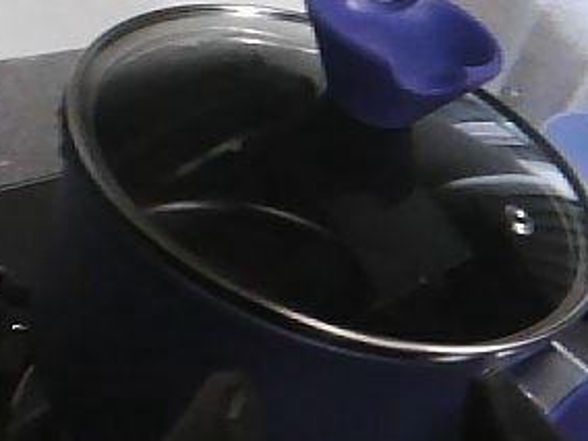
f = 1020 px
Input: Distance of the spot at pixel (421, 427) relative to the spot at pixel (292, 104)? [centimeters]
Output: 10.4
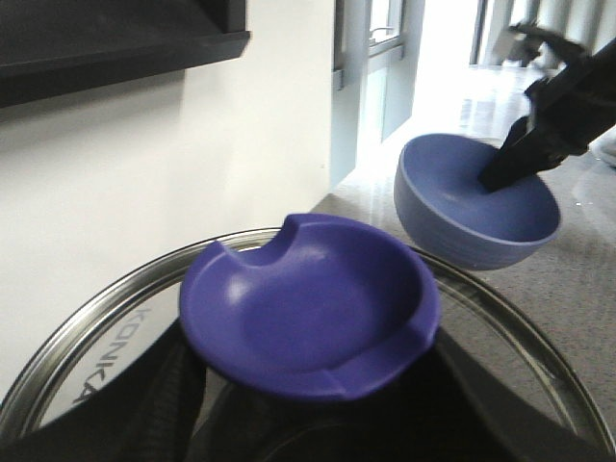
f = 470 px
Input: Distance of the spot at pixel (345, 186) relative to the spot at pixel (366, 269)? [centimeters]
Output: 80.5
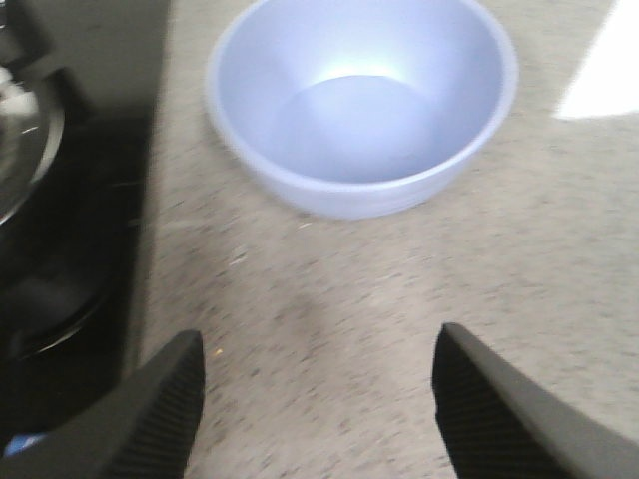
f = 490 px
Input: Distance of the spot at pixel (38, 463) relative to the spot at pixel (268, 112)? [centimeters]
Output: 25.6
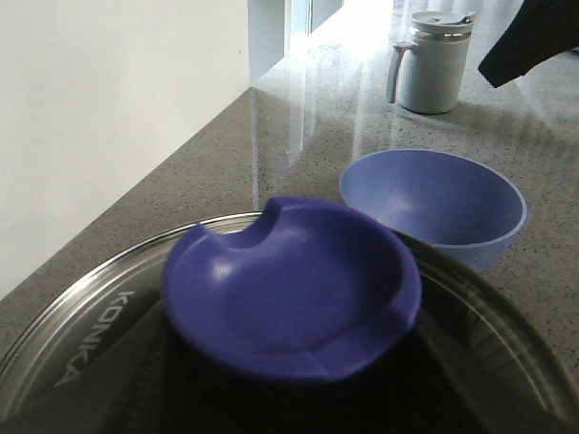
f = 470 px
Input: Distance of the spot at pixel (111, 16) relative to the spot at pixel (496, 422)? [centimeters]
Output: 43.6
